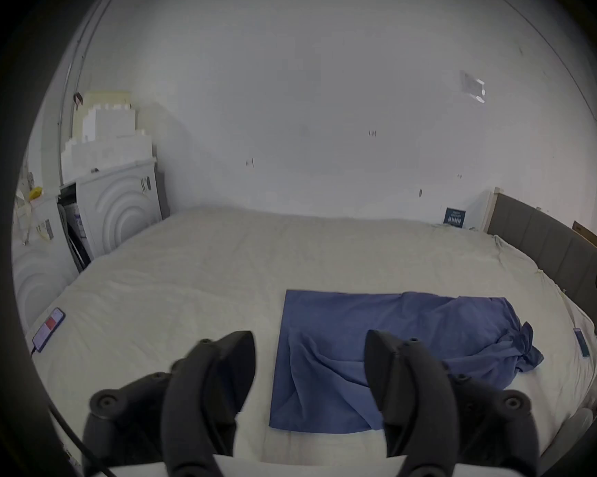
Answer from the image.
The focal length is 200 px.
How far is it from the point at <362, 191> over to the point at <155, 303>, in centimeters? Just about 102.2 centimeters.
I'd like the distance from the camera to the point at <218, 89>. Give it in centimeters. Close to 81.8 centimeters.
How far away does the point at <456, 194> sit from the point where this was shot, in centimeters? 93.5 centimeters from the camera.
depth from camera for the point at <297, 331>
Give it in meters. Close to 0.349 meters.
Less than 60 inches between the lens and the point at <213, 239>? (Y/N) Y.
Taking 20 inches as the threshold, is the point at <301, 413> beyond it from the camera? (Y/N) N.
